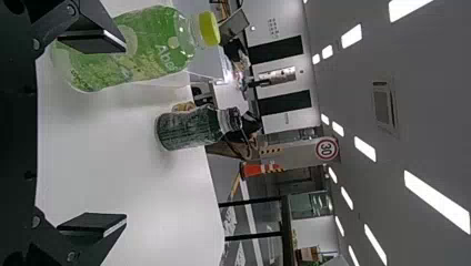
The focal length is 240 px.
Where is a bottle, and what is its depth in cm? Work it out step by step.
Location: (166, 37)
Opposite edges: (56, 66), (216, 26)
Size in the image = sqrt((216 - 56)^2 + (66 - 26)^2) = 165 px
Physical size: about 15.2 cm
Distance from the camera = focal length * physical size / size in the image = 240 * 15.2 / 165 = 22.1 cm
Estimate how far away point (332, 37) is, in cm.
653.3
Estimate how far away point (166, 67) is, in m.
0.22
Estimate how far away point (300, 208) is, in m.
11.42
